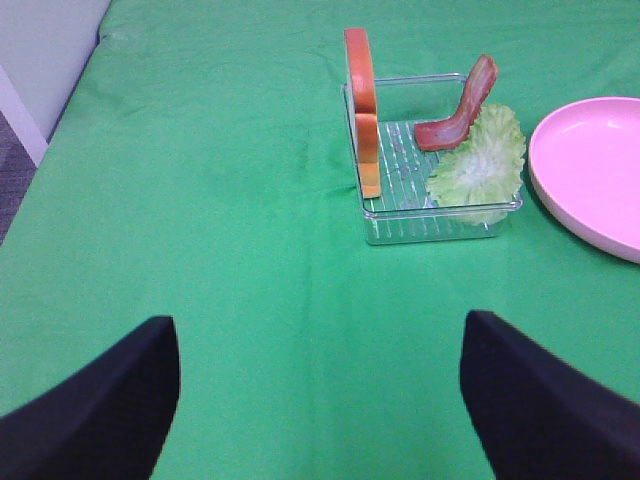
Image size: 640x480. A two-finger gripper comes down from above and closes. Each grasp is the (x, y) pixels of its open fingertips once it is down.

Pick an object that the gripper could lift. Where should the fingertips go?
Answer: [[432, 176], [456, 248]]

